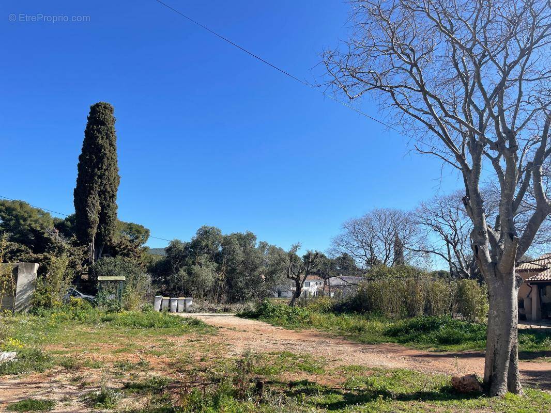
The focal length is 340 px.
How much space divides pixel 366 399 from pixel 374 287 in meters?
12.1

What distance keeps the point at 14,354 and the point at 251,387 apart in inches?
161

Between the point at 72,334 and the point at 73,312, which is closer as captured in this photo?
the point at 72,334

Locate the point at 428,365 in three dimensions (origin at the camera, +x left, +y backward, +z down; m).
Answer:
(-3.18, -7.18, 3.31)

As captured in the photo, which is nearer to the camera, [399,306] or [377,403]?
[377,403]

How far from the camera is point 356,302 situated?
16688 millimetres

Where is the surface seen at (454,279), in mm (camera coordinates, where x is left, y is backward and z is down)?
(-7545, -14516, 3081)

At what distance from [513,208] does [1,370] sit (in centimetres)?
807

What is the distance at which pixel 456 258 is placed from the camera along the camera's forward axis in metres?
28.9

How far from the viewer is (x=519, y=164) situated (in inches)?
235

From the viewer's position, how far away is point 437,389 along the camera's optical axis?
198 inches

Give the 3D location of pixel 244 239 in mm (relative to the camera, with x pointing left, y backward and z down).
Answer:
(2592, -28562, 2764)

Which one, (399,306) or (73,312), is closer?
(73,312)

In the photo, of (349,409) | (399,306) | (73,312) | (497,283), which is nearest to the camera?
(349,409)

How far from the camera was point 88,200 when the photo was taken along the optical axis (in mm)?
20766

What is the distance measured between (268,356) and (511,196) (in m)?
5.33

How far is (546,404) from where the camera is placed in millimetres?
4484

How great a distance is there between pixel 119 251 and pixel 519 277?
71.4 feet

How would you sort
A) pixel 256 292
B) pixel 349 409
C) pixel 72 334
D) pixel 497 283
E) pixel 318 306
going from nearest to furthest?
1. pixel 349 409
2. pixel 497 283
3. pixel 72 334
4. pixel 318 306
5. pixel 256 292

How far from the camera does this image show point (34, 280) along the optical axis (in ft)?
40.0

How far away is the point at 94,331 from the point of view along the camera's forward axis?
990 centimetres

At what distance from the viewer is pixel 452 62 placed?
21.4ft

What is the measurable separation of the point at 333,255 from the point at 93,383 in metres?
33.8
